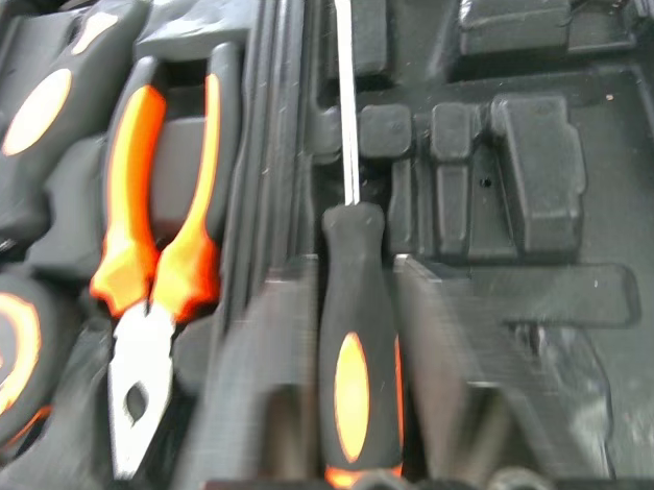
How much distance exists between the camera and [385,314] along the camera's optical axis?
116mm

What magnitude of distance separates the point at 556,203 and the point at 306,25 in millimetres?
107

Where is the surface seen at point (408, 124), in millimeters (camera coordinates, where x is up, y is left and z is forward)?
(39, -26, 134)

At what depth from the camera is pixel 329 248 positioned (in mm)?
131

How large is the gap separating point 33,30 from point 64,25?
17 millimetres

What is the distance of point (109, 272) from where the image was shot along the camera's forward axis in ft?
0.444

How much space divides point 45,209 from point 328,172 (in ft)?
0.356

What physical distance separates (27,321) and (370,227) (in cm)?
12.1

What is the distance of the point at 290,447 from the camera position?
2.66 inches

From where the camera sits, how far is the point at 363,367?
10.8 centimetres

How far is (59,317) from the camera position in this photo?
0.459 ft

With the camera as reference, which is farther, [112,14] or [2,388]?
[112,14]

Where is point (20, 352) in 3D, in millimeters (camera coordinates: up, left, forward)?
(-36, 103, 135)

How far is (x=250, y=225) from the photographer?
0.130m

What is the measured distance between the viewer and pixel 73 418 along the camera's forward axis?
13.0 centimetres

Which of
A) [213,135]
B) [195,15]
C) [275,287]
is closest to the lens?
[275,287]

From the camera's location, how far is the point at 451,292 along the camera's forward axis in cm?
8.2

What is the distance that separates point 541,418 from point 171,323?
4.24 inches

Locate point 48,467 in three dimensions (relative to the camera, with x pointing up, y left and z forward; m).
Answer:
(-0.070, 0.087, 0.126)

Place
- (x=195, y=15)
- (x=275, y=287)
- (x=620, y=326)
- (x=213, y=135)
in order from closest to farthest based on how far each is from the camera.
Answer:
(x=275, y=287)
(x=620, y=326)
(x=213, y=135)
(x=195, y=15)

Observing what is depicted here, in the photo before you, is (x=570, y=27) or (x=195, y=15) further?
(x=195, y=15)

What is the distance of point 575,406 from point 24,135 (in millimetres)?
207

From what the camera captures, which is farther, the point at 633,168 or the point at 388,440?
the point at 633,168
